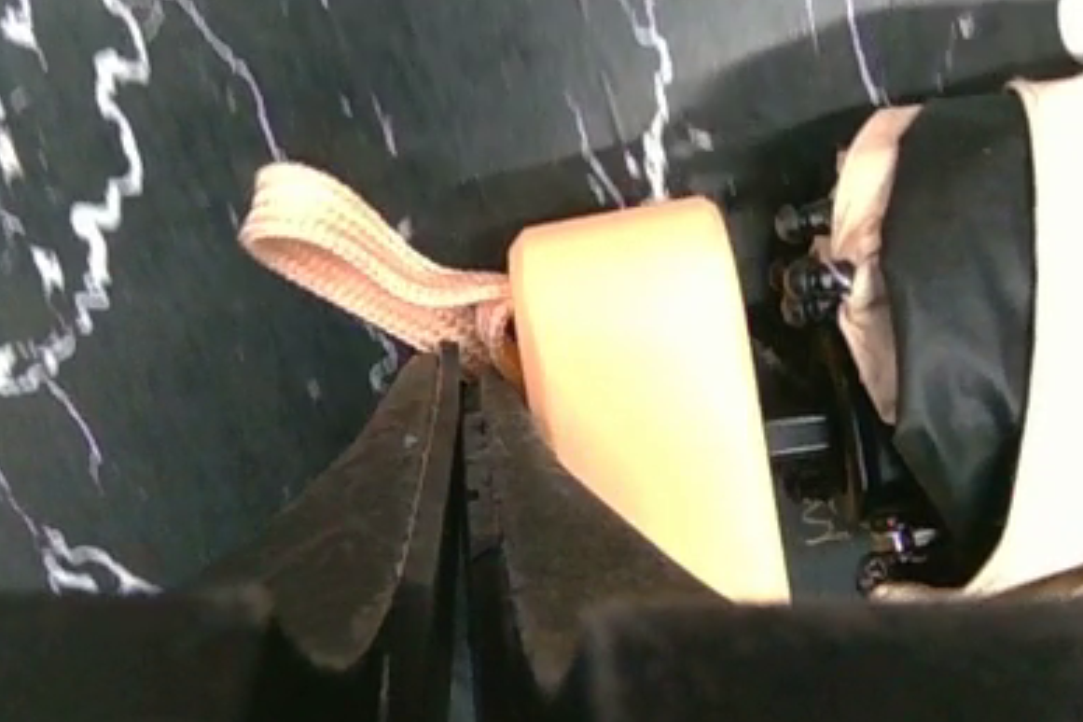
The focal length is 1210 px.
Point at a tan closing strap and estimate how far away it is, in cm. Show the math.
Pixel: (314, 230)
Opposite edges: (361, 321), (405, 242)
Apparent size = sqrt((405 - 361)^2 + (321 - 242)^2) = 90 px
Real size ≈ 1.1 cm
Depth = focal length * real size / apparent size = 1210 * 1.1 / 90 = 14.8 cm
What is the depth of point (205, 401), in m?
0.150
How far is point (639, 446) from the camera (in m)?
0.122
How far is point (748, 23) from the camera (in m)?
0.139
